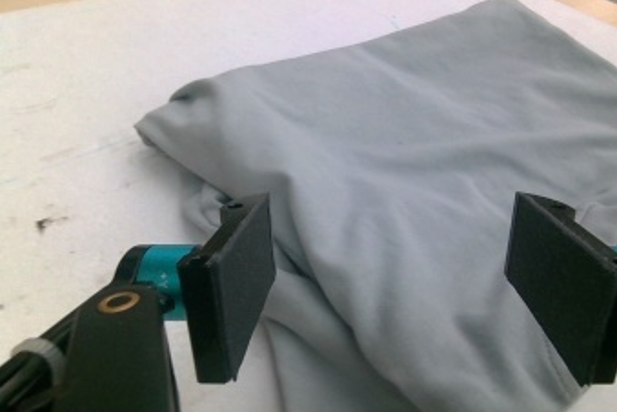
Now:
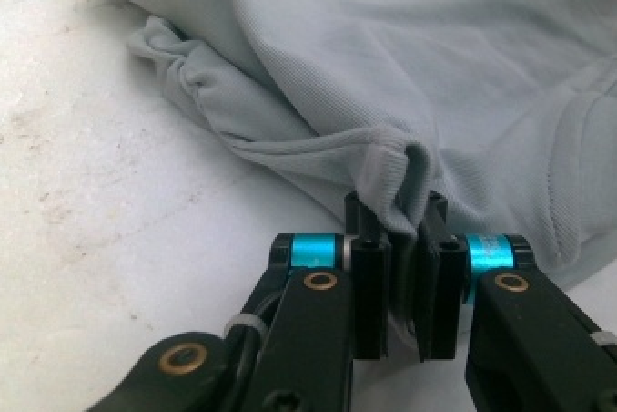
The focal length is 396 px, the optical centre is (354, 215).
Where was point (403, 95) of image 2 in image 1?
[419, 258]
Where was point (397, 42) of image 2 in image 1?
[407, 196]
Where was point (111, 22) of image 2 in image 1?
[163, 174]
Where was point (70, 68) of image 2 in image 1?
[136, 225]
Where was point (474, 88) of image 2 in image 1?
[470, 236]
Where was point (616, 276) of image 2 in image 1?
[591, 406]
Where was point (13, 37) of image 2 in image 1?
[84, 195]
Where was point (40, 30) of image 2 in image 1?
[105, 185]
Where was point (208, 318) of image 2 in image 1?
out of view
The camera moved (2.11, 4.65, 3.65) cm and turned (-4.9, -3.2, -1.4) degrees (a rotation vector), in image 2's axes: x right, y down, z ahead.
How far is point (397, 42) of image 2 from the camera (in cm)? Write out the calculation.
Match in image 1: (407, 196)
Lens distortion: small
Corrected for the turn = (407, 196) rotated by (4.9, 3.2, 1.4) degrees = (431, 163)
Shift in y = 163 - 42 = 121 px
Pixels from centre = 163 - 215 = -52 px
Depth = (focal length * move down - pixels from centre * move ahead) / shift = (396 * 4.65 - (-52) * 3.65) / 121 = (1841.4 - (-189.8)) / 121 = 2031.2 / 121 = 16.8 cm
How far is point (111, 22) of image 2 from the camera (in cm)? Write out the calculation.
Match in image 1: (163, 174)
Lens distortion: small
Corrected for the turn = (163, 174) rotated by (4.9, 3.2, 1.4) degrees = (189, 136)
Shift in y = 136 - 22 = 114 px
Pixels from centre = 136 - 215 = -79 px
Depth = (focal length * move down - pixels from centre * move ahead) / shift = (396 * 4.65 - (-79) * 3.65) / 114 = (1841.4 - (-288.35)) / 114 = 2129.75 / 114 = 18.7 cm
